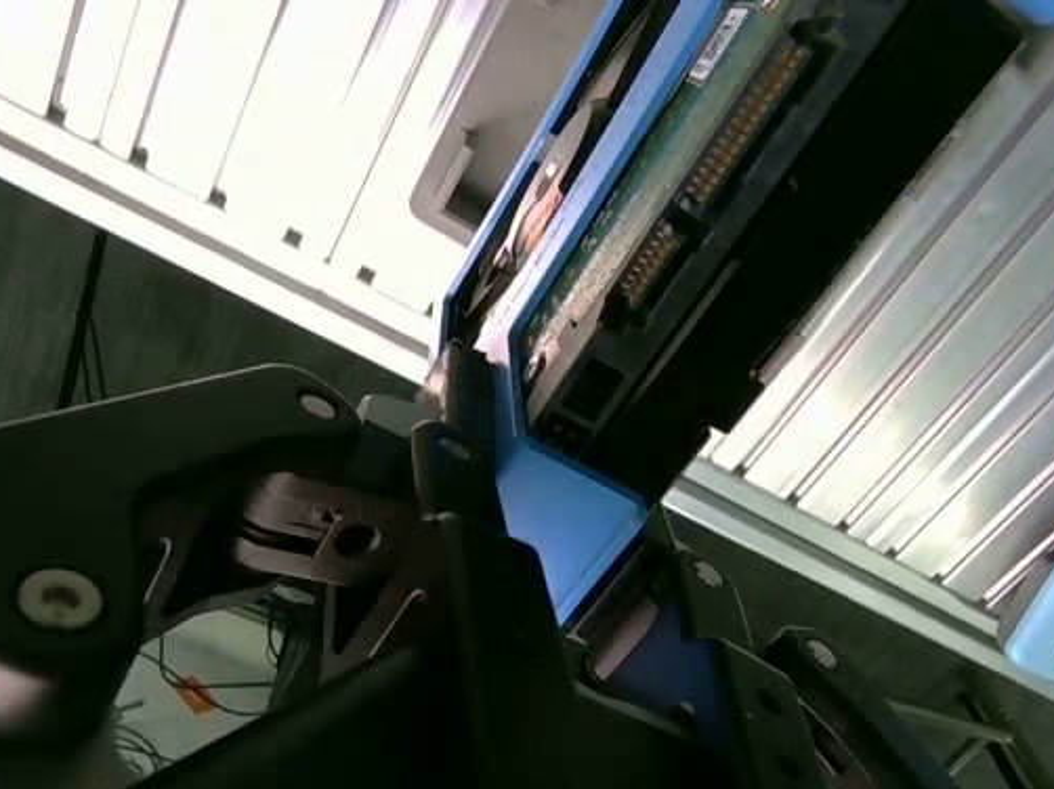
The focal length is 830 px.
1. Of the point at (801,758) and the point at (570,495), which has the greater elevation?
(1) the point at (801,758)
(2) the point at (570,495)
1
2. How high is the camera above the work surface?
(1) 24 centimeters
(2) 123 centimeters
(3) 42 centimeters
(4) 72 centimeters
3
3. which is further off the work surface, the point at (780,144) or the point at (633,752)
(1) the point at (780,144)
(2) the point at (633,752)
2
